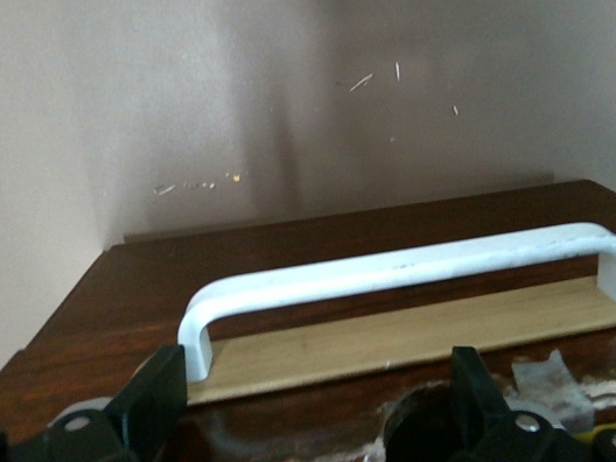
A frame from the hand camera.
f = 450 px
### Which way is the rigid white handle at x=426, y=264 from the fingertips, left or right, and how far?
Right 37 millimeters

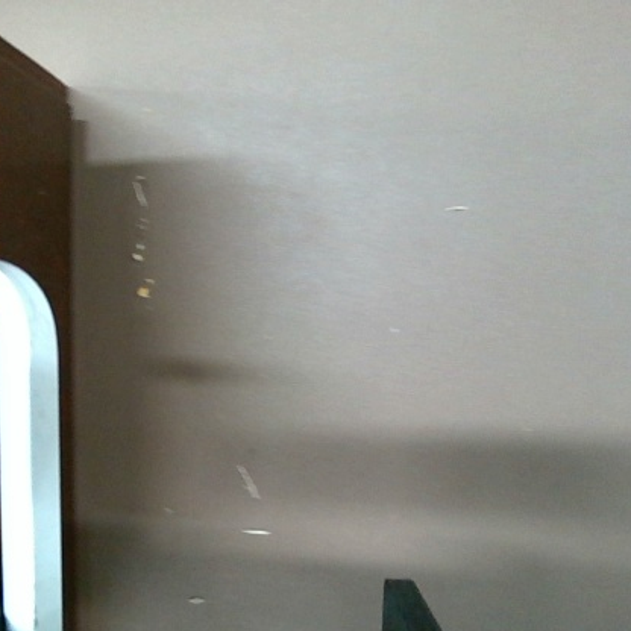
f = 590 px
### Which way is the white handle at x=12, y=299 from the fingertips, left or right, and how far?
Left 37 millimeters

